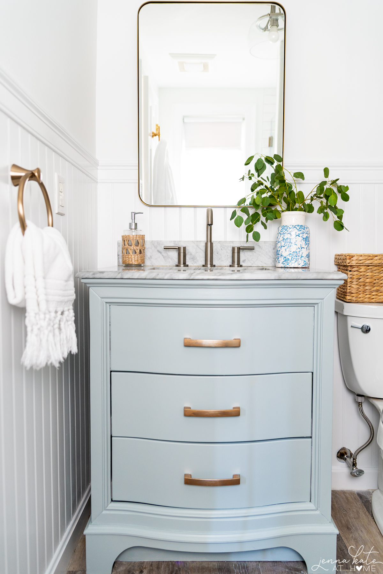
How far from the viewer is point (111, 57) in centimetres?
148

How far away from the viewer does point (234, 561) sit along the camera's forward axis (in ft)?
3.76

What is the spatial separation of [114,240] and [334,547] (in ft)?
4.37

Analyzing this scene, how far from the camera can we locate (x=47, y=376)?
99 cm

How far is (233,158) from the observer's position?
149cm

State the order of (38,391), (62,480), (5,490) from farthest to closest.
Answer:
1. (62,480)
2. (38,391)
3. (5,490)

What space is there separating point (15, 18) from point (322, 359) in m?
1.16

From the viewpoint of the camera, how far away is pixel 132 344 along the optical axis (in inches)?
41.3

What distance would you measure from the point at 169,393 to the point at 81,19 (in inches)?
52.1

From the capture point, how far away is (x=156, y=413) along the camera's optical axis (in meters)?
1.05

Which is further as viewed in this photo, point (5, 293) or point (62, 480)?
point (62, 480)

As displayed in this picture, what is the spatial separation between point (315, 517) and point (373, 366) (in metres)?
0.56

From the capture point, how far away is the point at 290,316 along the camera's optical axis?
104 centimetres

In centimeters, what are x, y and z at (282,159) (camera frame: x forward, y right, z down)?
(149, 38, -53)

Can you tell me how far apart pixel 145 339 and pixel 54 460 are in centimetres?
45

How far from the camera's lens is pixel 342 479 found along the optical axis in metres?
1.54

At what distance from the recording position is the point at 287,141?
1.50 m

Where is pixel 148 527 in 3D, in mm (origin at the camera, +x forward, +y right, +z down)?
(1062, -128, 723)

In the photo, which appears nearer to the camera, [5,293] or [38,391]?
[5,293]

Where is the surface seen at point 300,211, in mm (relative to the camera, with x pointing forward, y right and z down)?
(1329, 410, -285)

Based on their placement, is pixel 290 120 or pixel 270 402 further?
pixel 290 120

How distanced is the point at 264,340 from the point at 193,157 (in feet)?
2.82

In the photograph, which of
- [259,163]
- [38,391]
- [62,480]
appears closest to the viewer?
[38,391]
